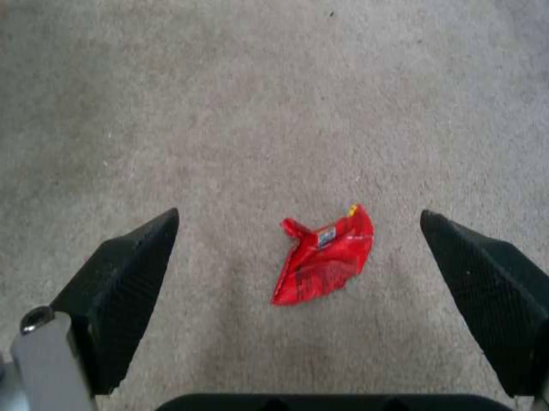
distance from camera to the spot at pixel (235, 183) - 21.5 centimeters.
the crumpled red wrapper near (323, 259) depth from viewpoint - 18.6 centimeters.
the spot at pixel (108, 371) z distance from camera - 7.4 centimeters.
